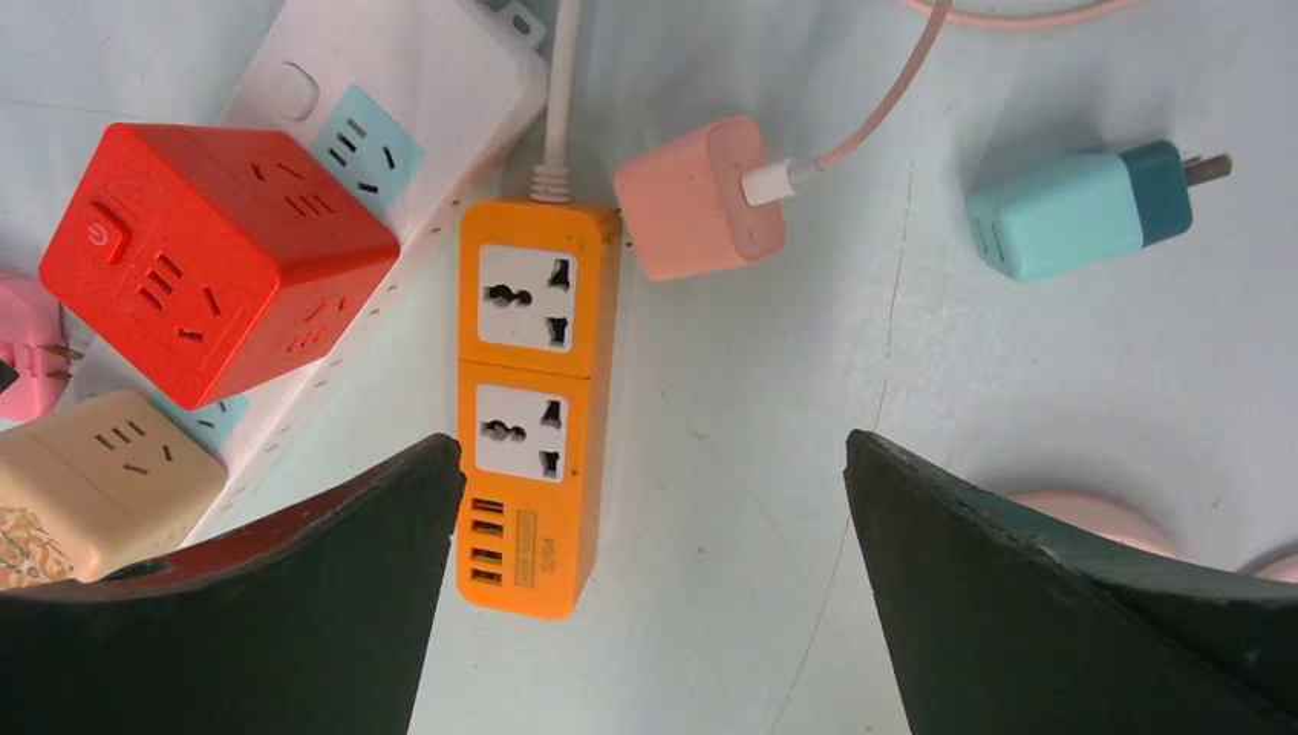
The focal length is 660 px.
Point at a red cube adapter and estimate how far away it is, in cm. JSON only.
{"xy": [218, 261], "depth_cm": 17.1}
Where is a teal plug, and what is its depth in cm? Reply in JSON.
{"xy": [1096, 205], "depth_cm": 17.5}
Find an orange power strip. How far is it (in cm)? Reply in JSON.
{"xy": [538, 248], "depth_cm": 21.7}
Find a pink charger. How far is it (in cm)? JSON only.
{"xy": [29, 307], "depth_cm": 28.3}
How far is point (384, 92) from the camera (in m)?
0.21
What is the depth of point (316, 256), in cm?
18.4
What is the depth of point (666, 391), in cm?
25.6
